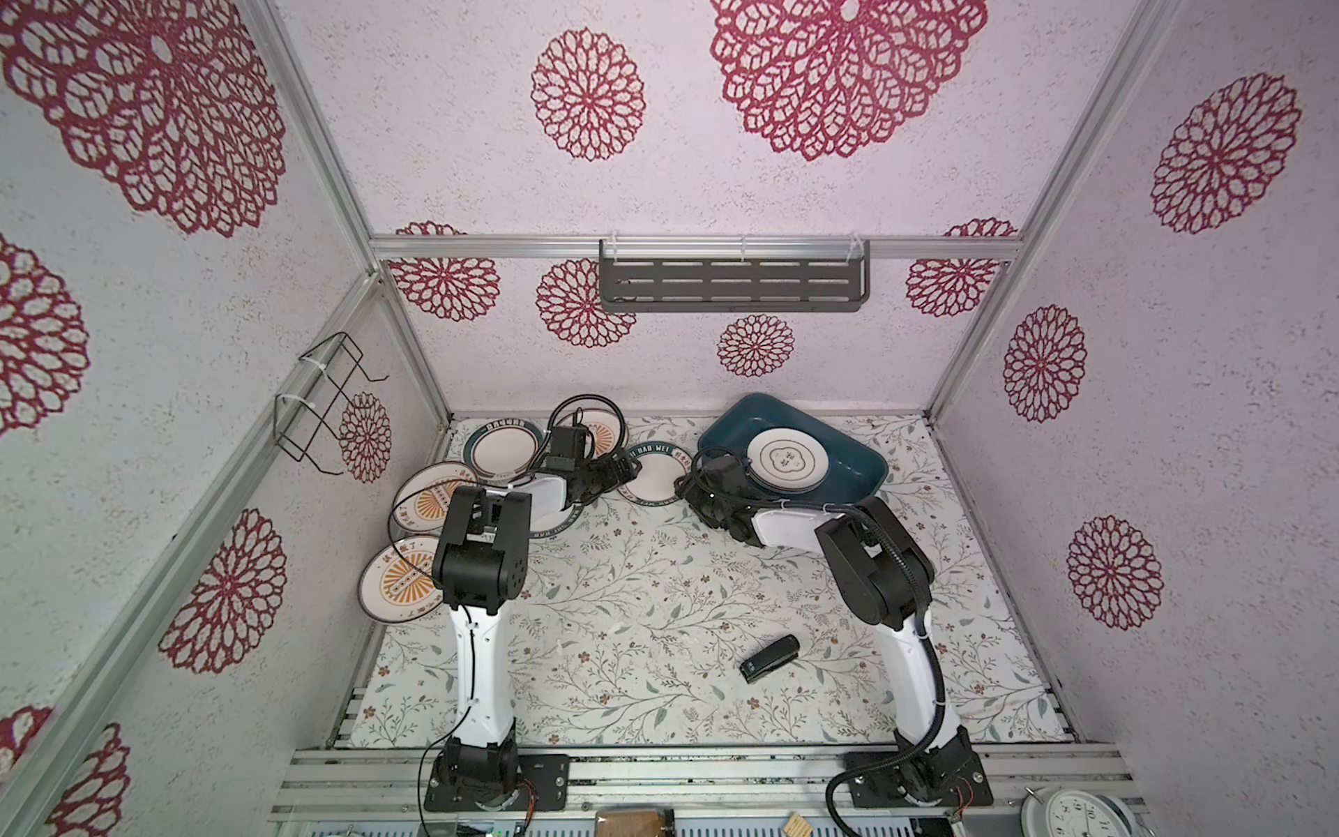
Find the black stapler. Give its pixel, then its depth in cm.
(790, 644), 84.9 cm
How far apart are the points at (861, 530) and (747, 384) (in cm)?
65.7
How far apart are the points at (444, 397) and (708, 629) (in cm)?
82.6
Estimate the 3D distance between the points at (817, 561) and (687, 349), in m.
0.531
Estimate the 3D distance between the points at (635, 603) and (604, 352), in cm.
55.6
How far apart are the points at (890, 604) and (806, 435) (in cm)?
62.0
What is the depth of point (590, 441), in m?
0.937
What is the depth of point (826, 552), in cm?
62.2
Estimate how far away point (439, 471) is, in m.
1.125
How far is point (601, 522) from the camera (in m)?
1.051
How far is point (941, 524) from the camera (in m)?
1.049
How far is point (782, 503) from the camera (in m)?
0.748
